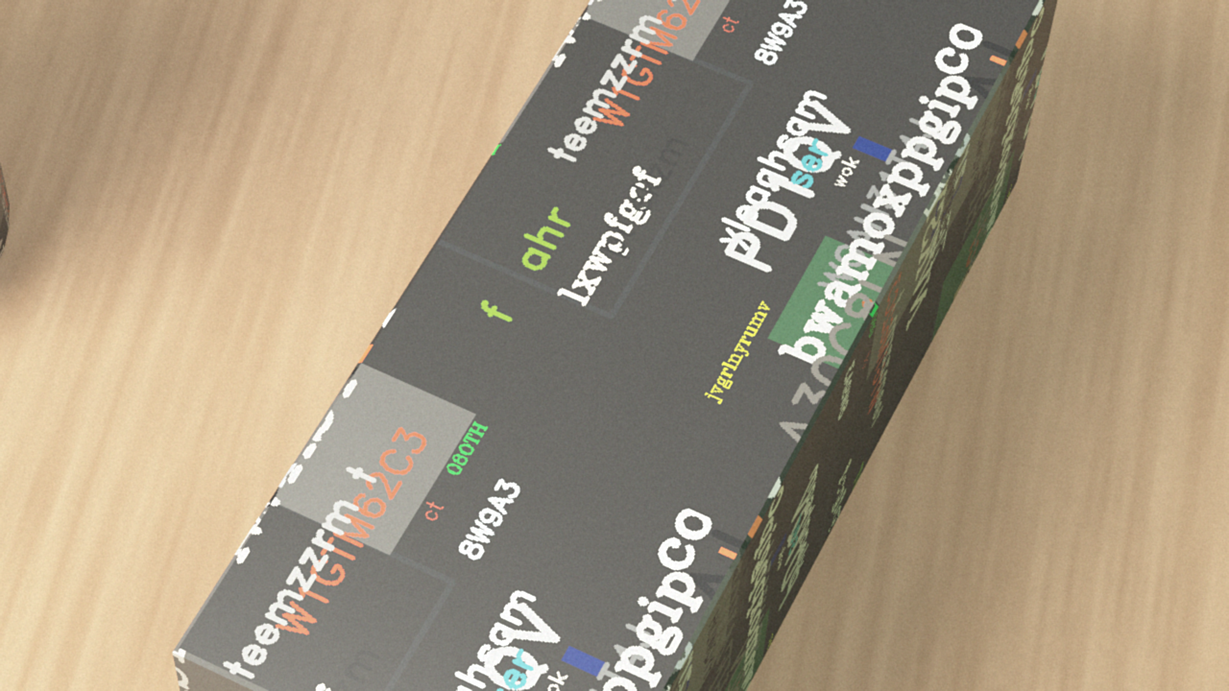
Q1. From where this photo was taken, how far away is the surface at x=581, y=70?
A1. 0.588 metres

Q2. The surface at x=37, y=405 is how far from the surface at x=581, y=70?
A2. 0.129 metres

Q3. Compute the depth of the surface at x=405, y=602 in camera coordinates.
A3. 0.530 metres

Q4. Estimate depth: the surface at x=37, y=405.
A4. 0.631 metres

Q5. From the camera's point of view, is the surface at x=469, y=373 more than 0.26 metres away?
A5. yep

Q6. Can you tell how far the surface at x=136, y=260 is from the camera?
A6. 0.650 metres

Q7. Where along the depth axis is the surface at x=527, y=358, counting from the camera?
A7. 0.555 metres

